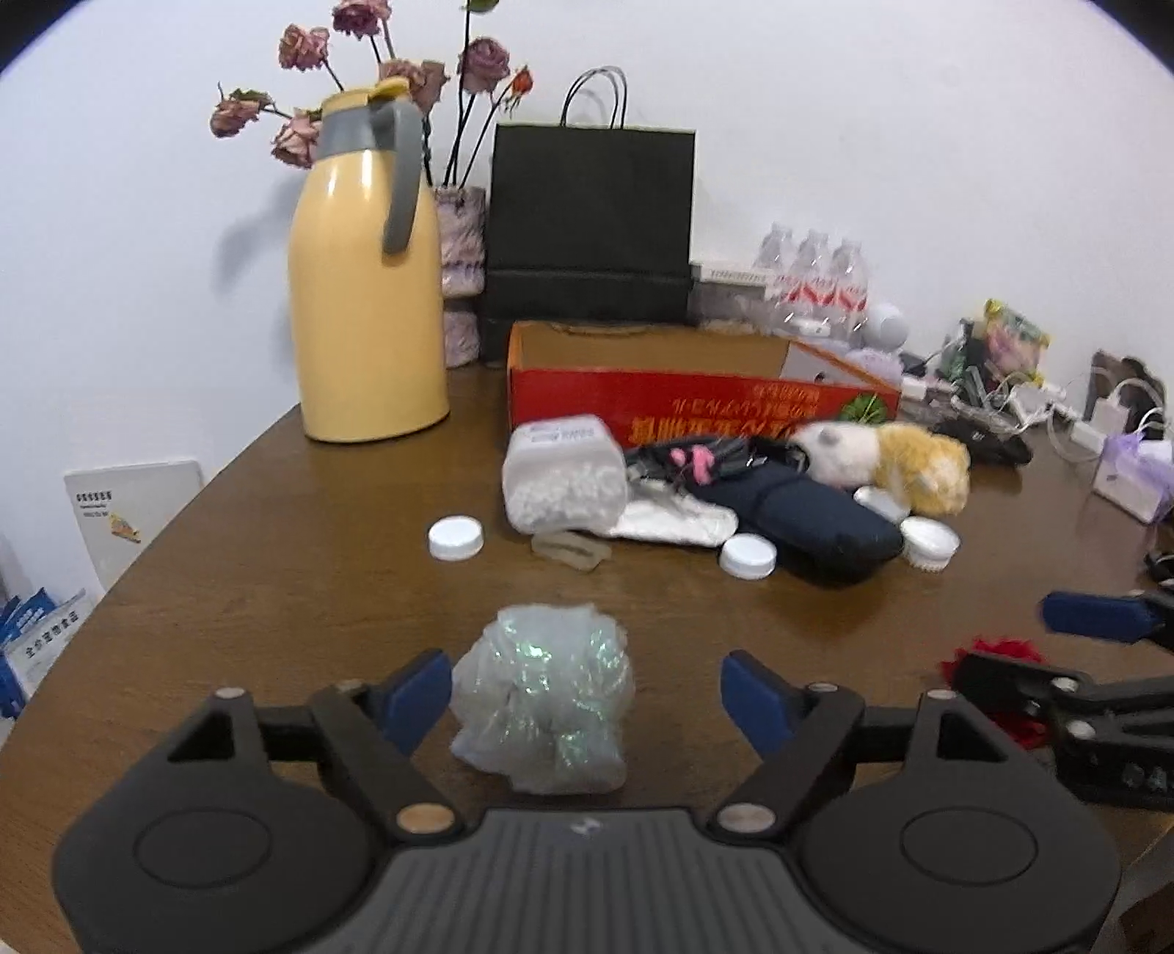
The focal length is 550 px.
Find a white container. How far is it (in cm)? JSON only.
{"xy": [564, 475], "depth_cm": 28.2}
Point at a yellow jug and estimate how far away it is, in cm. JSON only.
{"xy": [365, 236], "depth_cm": 34.3}
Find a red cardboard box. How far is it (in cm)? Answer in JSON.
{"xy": [654, 382], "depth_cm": 38.0}
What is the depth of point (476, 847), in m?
0.054
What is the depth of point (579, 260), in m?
0.611
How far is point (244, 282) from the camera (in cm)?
65.3
